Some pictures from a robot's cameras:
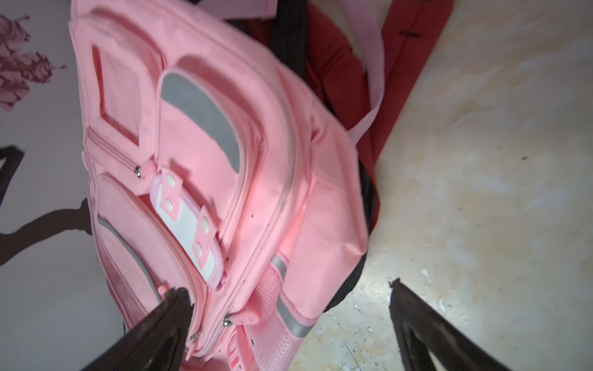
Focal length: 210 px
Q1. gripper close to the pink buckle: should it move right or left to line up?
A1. left

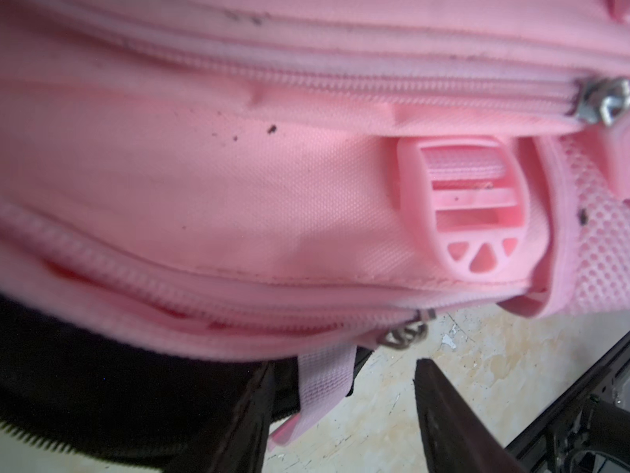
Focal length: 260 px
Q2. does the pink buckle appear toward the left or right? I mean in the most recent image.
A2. right

